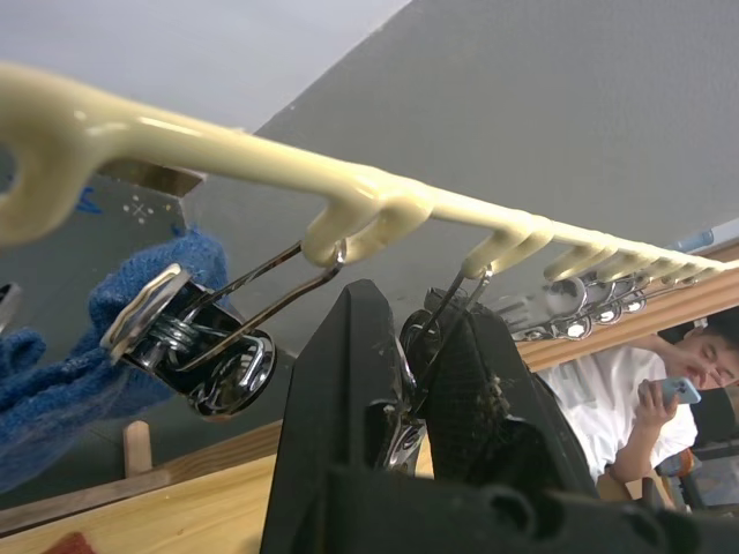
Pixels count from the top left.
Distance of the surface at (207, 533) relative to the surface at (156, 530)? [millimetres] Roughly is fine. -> 31 mm
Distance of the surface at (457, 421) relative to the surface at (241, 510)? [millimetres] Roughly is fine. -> 265 mm
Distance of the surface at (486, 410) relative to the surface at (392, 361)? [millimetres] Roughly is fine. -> 15 mm
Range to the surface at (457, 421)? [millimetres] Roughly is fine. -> 72 mm
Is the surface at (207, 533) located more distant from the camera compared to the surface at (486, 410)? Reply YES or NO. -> YES
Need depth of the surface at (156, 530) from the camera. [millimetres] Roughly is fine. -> 245 mm
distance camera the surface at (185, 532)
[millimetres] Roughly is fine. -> 255 mm
